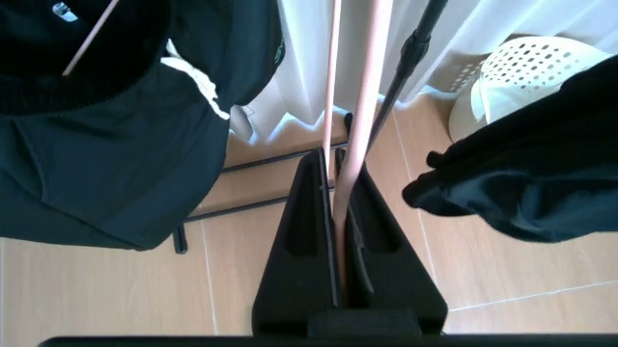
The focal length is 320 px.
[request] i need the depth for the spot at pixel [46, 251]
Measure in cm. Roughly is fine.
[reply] 125 centimeters
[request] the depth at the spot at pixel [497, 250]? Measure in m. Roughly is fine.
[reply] 1.17 meters
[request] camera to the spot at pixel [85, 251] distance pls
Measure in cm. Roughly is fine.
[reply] 124 centimeters
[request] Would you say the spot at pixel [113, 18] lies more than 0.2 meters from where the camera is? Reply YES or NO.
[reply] YES
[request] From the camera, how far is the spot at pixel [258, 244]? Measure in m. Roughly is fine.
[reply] 1.22 meters
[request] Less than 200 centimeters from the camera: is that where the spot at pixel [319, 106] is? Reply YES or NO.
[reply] YES
